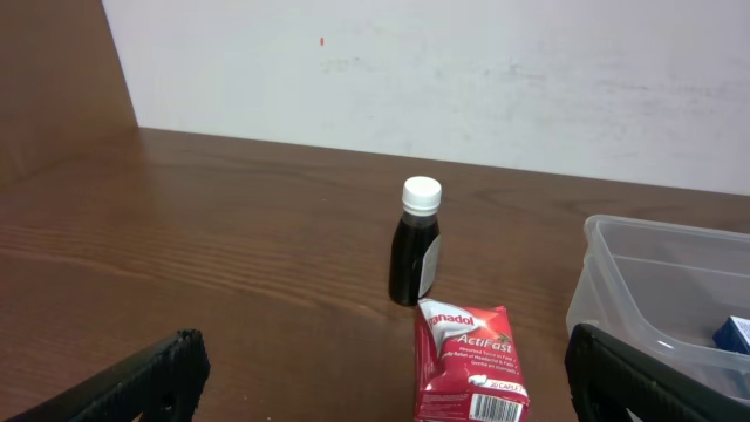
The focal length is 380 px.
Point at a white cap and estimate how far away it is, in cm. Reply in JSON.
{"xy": [423, 189], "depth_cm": 29.4}
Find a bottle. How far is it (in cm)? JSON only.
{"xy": [415, 247], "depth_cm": 31.1}
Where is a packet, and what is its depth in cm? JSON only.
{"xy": [470, 380], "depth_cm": 23.7}
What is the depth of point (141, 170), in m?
0.55
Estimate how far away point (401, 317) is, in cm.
32.9
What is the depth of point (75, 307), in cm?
32.2
